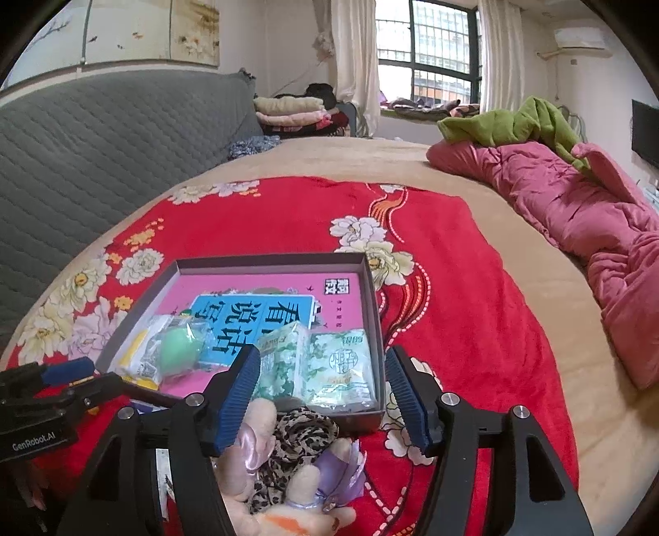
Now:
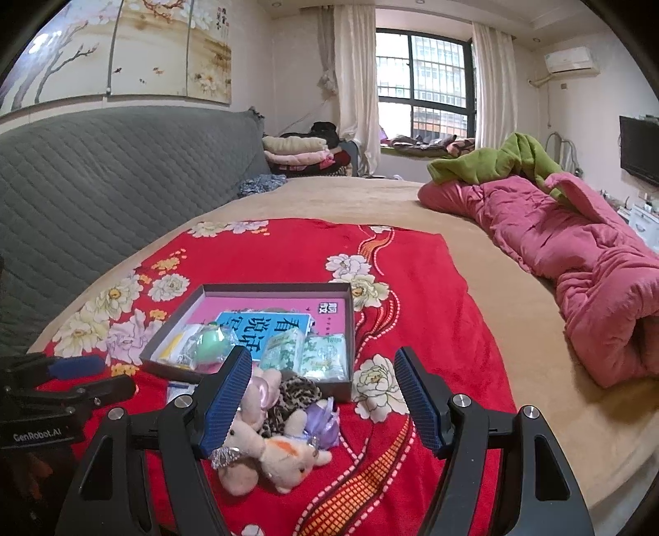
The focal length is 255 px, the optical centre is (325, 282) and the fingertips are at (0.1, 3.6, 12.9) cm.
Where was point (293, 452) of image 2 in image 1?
[302, 531]
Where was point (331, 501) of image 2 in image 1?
out of view
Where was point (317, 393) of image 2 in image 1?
[332, 432]
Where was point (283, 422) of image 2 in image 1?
[284, 477]
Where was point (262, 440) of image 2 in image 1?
[253, 520]
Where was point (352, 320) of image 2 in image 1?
[373, 302]
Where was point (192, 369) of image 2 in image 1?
[156, 384]
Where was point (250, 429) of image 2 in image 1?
[233, 504]
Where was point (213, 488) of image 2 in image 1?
out of view
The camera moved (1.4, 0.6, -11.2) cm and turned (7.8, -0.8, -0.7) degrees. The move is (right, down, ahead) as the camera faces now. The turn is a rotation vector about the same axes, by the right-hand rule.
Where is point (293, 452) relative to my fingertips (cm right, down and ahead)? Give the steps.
Match in image 1: (302, 531)
Lens distortion: too large to triangulate
Estimated depth ≈ 18.5 cm
Right of the camera ≈ -2.8 cm
Down from the camera ≈ 14.7 cm
From the fingertips = (right, down, depth) - fingertips = (-2.8, 14.7, 18.5) - (0.1, 3.6, 12.9) = (-2.9, 11.1, 5.6) cm
Between the fingers? no
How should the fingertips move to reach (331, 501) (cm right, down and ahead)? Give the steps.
Match in image 1: out of view, so can't triangulate
Estimated depth ≈ 16.6 cm
Right of the camera ≈ 0.6 cm
Down from the camera ≈ 19.7 cm
From the fingertips = (right, down, depth) - fingertips = (0.6, 19.7, 16.6) - (0.1, 3.6, 12.9) = (0.5, 16.1, 3.7) cm
Between the fingers? no
